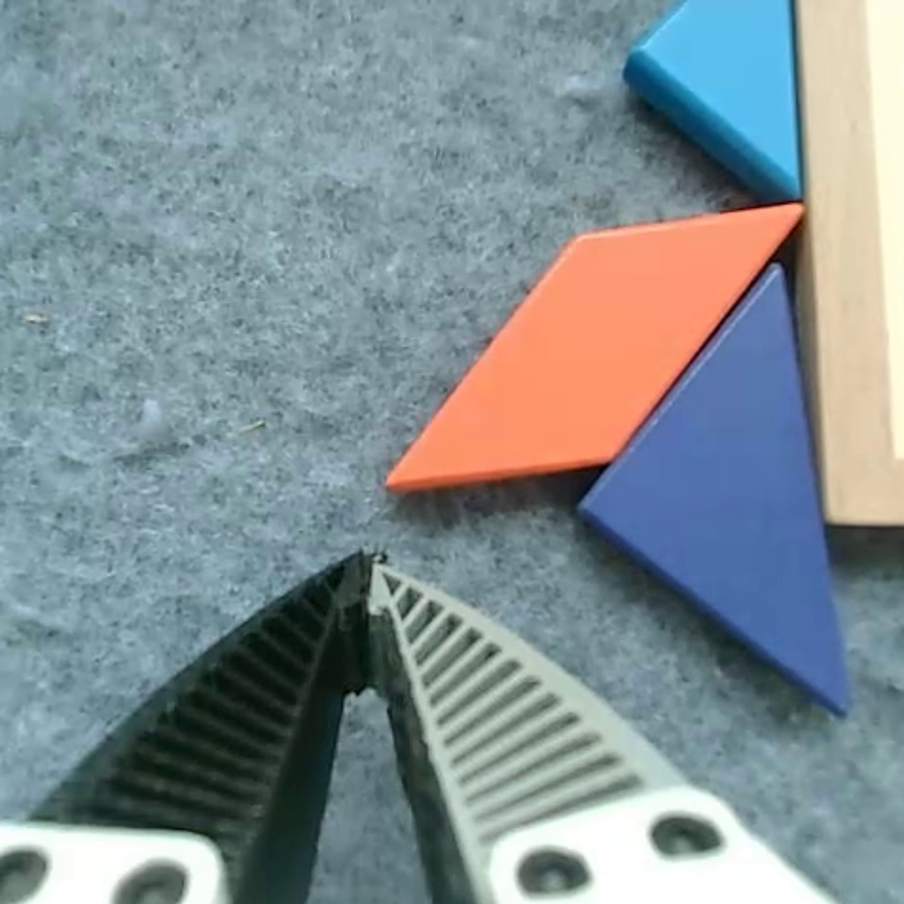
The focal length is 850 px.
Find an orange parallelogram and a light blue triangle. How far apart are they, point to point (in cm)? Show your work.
Orange parallelogram: pixel (597, 349), depth ≈ 12.6 cm
Light blue triangle: pixel (740, 86), depth ≈ 12.8 cm
Gap in the image plane ≈ 4.5 cm
Depth gap = 12.8 - 12.6 = 0.2 cm
Total distance = √(gap in the image plane² + depth gap²) = √(4.5² + 0.2²) = 4.5 cm
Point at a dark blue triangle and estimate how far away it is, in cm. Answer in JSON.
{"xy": [740, 514], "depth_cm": 12.2}
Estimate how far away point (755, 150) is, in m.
0.127
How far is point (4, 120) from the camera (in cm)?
15.2
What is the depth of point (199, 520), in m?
0.140
